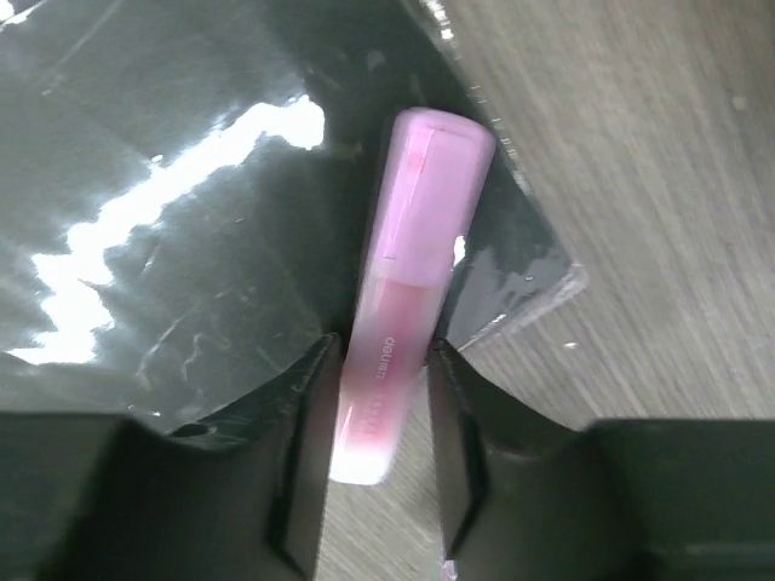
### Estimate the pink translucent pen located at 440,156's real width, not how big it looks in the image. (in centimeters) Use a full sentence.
The real-world width of the pink translucent pen located at 440,156 is close to 2.2 cm.

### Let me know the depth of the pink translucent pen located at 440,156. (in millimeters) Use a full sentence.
The camera sees the pink translucent pen located at 440,156 at a depth of 116 mm.

